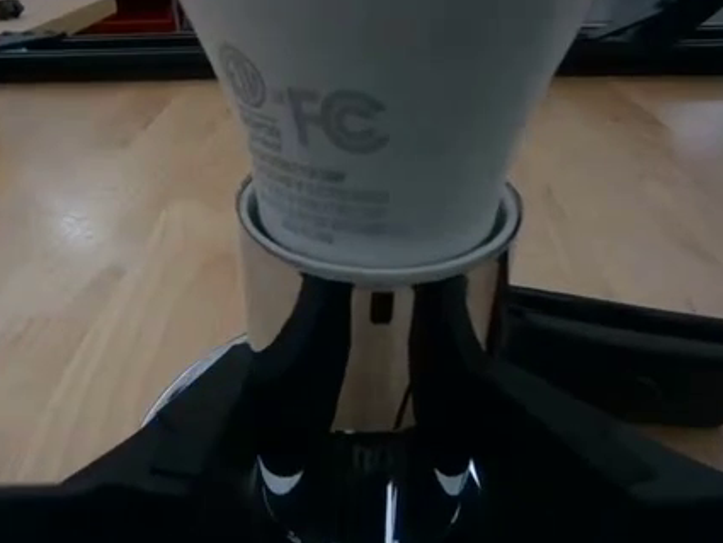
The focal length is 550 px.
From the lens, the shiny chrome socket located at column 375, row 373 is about 78mm away.
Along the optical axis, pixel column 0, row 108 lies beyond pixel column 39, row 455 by 212mm.
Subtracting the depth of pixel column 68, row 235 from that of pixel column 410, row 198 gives -153mm.
